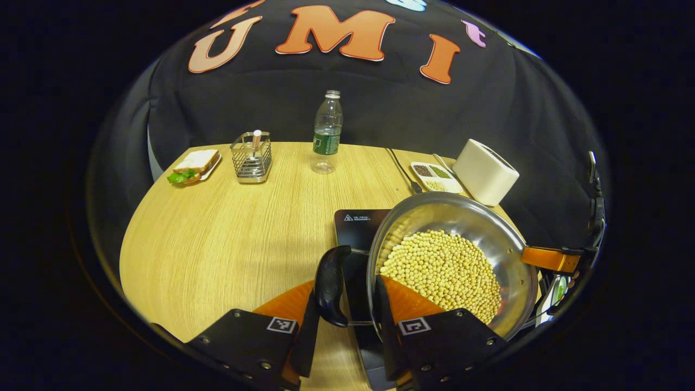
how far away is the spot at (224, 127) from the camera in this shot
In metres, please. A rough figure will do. approx. 0.50 metres
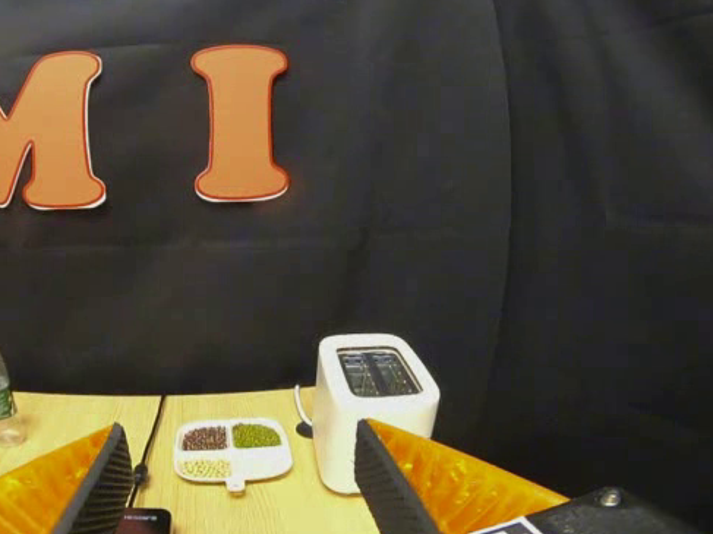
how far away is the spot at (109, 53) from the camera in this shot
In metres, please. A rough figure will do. approx. 0.61 metres
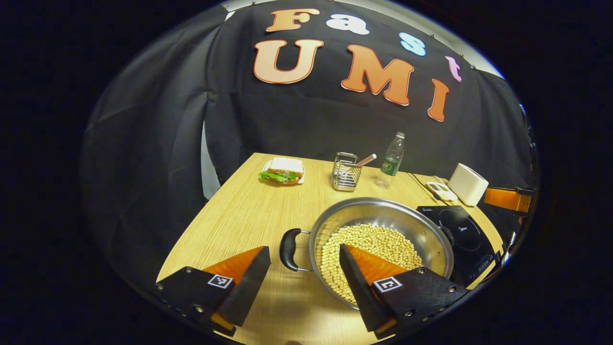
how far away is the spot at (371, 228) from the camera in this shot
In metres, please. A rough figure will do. approx. 0.28 metres
